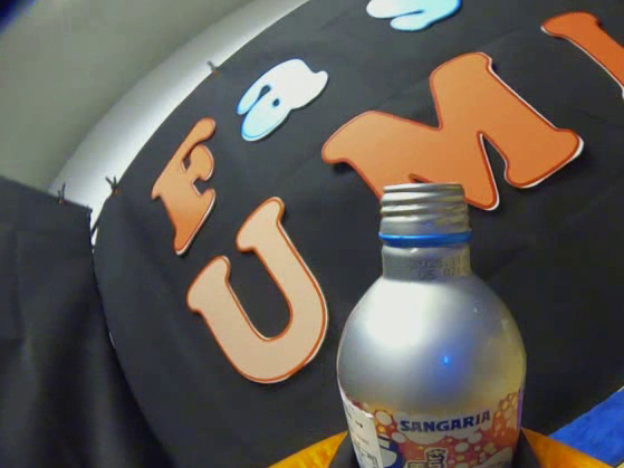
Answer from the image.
Operator: Note to self: check how much farther pixel (265, 66) is from the camera than pixel (414, 371). Report lengths in centimeters.
Robot: Pixel (265, 66) is 81.7 cm farther back.
Operator: I want the one farther from the camera, pixel (266, 139) or pixel (255, 69).
Robot: That's pixel (255, 69).
Operator: Which object has the greater depth, pixel (161, 215) or pixel (496, 268)?
Robot: Pixel (161, 215) lies farther out.
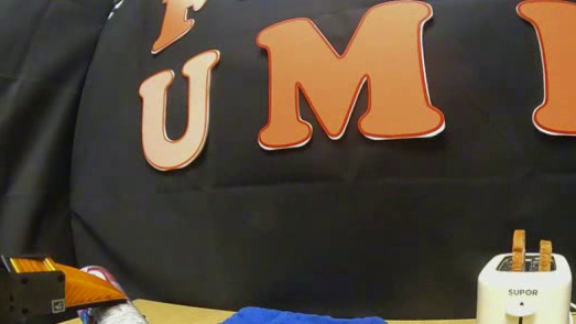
Operator: Note to self: check how much farther pixel (308, 120) is from the camera than pixel (518, 25). Report lengths in centimeters.
Robot: Pixel (308, 120) is 20.6 cm farther back.
Operator: I want the one farther from the camera, the cream toaster at (522, 314) or pixel (481, 285).
Robot: That's pixel (481, 285).
Operator: Which object has the greater depth, pixel (101, 186) or pixel (378, 186)?
Robot: Pixel (101, 186) lies farther out.
